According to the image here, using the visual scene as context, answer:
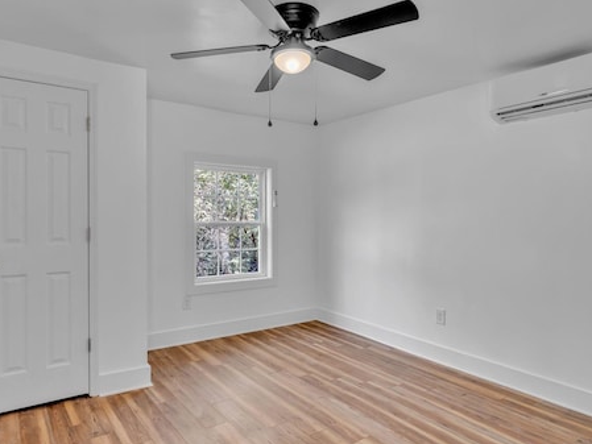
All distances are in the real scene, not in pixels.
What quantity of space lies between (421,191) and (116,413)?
3027 mm

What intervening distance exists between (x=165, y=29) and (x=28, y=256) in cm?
171

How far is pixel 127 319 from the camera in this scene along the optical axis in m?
3.10

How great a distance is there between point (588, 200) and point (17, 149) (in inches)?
148

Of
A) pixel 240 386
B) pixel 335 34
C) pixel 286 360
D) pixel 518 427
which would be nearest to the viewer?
pixel 335 34

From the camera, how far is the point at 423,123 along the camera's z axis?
3896 millimetres

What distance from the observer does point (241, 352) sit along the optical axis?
392cm

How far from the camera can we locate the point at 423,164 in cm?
391

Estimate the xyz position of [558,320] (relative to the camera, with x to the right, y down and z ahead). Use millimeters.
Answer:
(1836, 693, 2987)

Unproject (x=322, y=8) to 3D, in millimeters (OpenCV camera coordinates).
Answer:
(137, -1118, 2221)

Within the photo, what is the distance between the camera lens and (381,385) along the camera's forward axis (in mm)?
3203

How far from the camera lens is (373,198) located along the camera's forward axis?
4.39m

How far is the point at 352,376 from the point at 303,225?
209 centimetres

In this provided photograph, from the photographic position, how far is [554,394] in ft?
9.71

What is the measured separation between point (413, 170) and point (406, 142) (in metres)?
0.28

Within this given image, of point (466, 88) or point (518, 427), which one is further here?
point (466, 88)

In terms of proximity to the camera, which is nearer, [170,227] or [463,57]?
[463,57]

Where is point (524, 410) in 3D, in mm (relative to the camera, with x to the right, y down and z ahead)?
(1517, 1255, 2832)

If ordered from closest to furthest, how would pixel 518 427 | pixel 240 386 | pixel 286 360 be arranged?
pixel 518 427, pixel 240 386, pixel 286 360

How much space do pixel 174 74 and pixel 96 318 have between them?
76.0 inches

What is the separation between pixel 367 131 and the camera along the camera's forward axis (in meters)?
4.47

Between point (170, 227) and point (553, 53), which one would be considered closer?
point (553, 53)

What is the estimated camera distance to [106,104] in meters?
3.03
